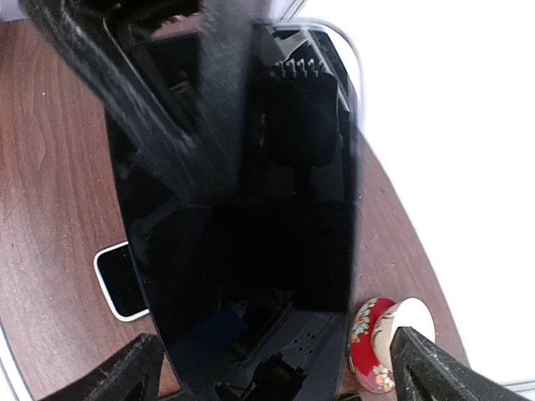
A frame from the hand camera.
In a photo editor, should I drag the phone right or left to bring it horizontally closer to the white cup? right
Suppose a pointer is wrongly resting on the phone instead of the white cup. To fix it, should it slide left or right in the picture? right
